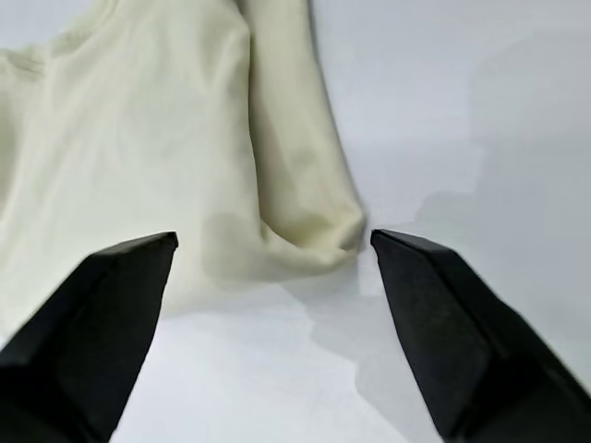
Which is the far one, point column 334, row 98 or point column 487, row 178? -> point column 334, row 98
Is point column 345, row 214 less than 200 mm from the camera? Yes or no? -> yes
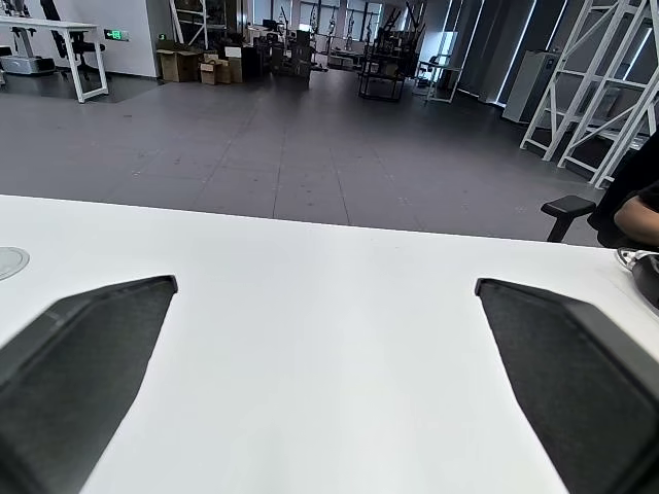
Which is the far one, point column 357, row 401 or point column 241, row 474? -> point column 357, row 401
Is point column 309, row 386 less than 110 mm from the camera? Yes or no? -> no
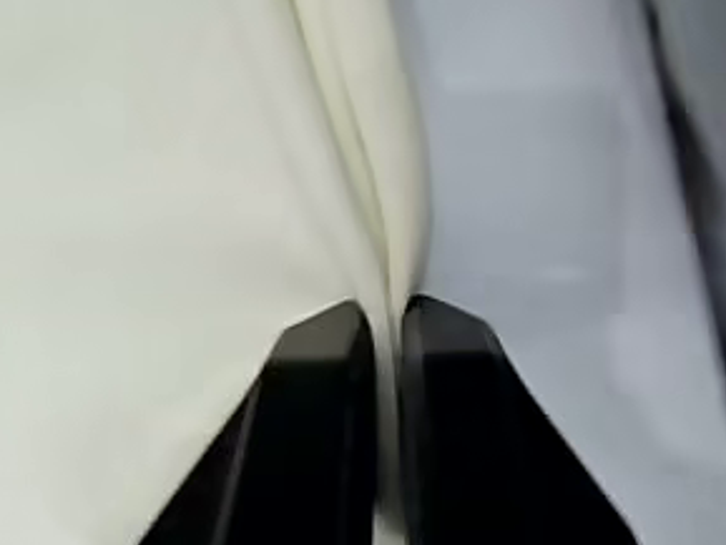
Is point column 373, row 237 less than 200 mm from the camera? Yes or no? -> yes
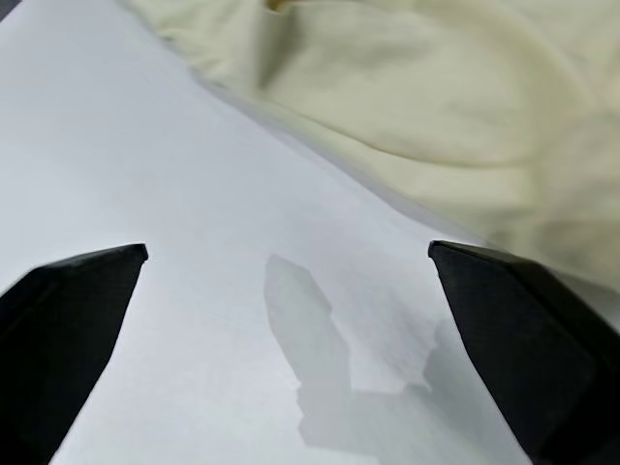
Is point column 224, row 366 less than 97 mm from the camera? Yes or no? -> no
